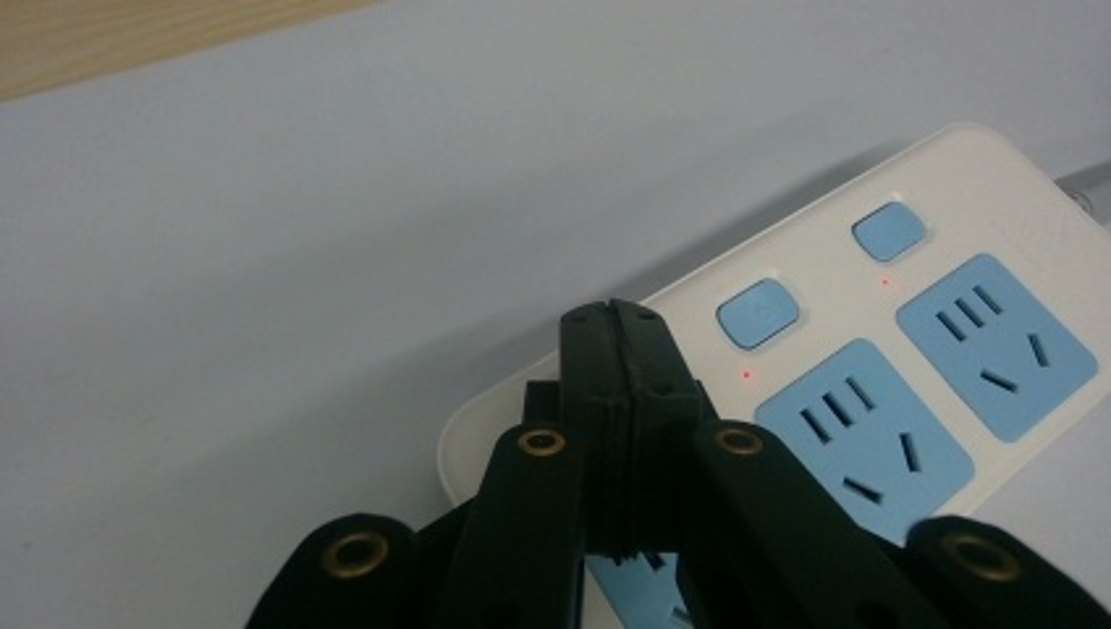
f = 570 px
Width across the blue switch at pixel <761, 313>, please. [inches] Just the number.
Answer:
0.4
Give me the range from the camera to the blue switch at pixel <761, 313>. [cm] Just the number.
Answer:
12.2
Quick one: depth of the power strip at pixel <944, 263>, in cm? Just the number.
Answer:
13.1
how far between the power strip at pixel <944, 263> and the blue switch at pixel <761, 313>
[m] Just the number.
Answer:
0.048
